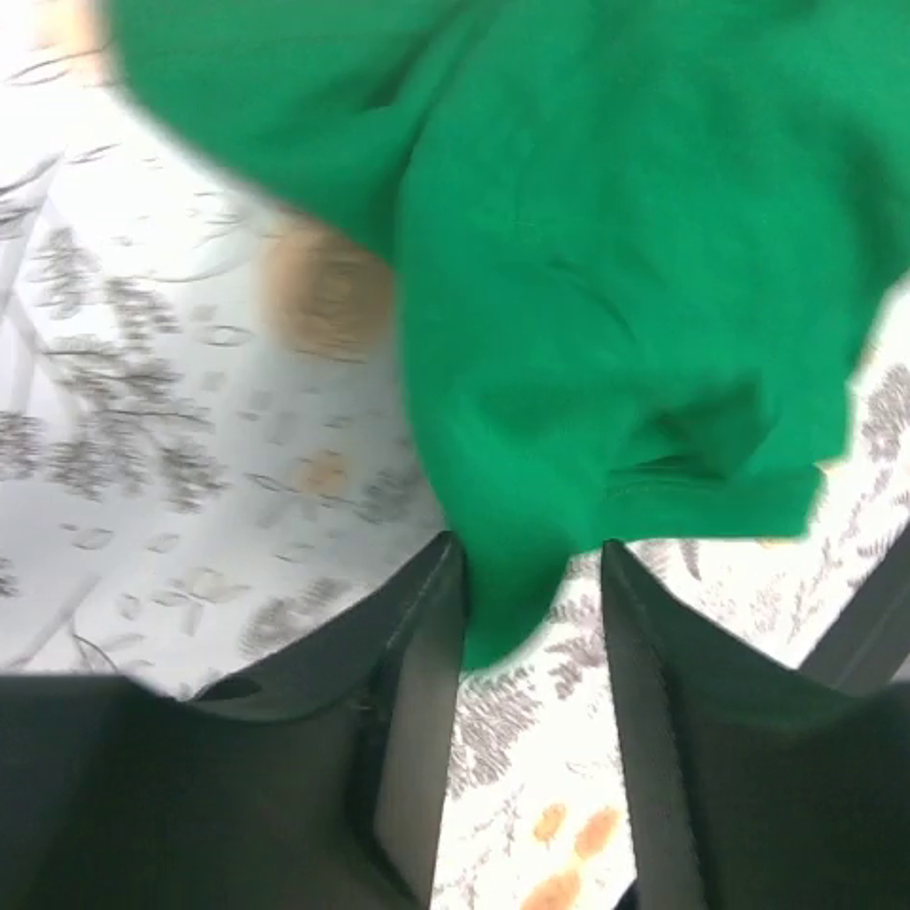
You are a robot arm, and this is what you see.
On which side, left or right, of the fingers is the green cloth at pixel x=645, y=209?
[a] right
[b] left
a

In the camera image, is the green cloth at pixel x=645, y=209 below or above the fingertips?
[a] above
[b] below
a

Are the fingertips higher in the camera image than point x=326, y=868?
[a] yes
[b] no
a

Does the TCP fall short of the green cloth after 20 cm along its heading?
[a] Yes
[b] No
b

